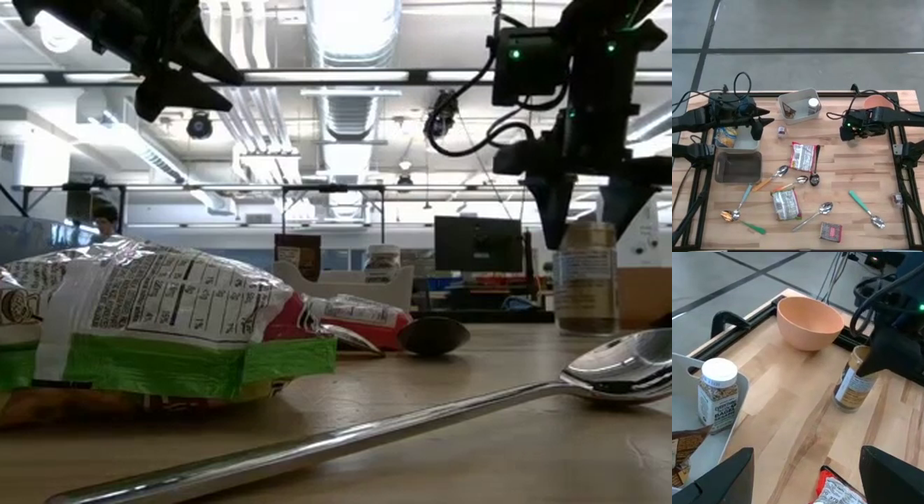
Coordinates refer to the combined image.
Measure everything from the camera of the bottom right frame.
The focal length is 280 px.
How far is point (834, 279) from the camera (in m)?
1.22
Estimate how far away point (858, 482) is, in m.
0.42
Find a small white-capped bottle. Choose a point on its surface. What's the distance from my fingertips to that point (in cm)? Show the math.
Where the fingertips would meet: pixel (808, 458), depth: about 11.0 cm
Small white-capped bottle: pixel (717, 393), depth: about 35.4 cm
Forward = object depth - fingertip depth = 35.4 - 11.0 = 24.4 cm
Right of the fingertips: about -9.4 cm
Down from the fingertips: about -3.9 cm
Distance = sqrt(forward^2 + right^2 + down^2) = sqrt(24.4^2 + (-9.4)^2 + (-3.9)^2) = 26.4 cm
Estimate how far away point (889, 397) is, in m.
0.58
